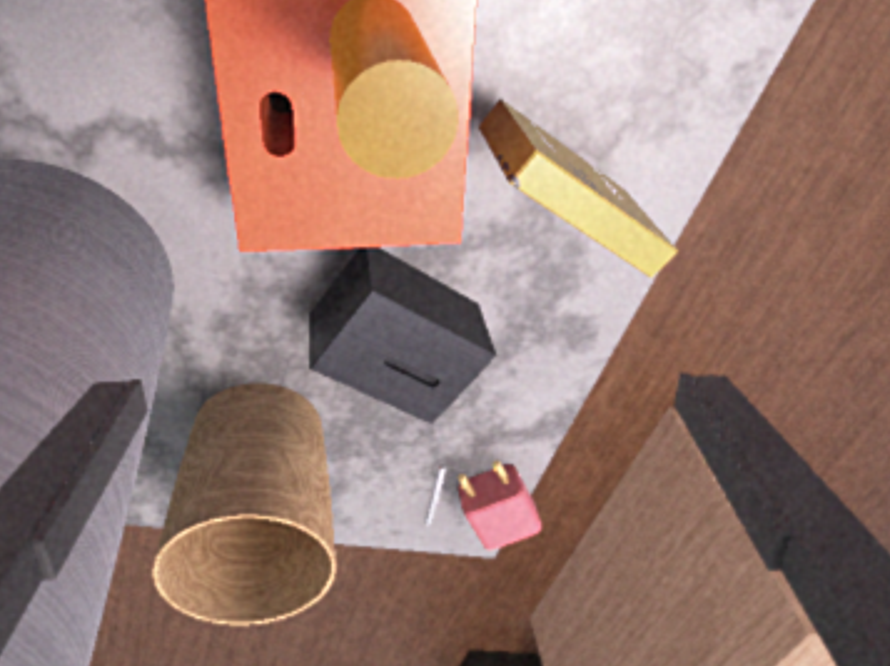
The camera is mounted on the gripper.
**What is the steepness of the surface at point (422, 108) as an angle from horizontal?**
0 deg

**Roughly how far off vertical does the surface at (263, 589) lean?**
1 deg

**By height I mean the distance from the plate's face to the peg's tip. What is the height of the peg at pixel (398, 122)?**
68 mm

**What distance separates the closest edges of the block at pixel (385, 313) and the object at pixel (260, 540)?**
38 mm

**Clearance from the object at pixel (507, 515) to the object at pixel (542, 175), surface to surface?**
138 mm

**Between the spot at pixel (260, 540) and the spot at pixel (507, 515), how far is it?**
125 mm

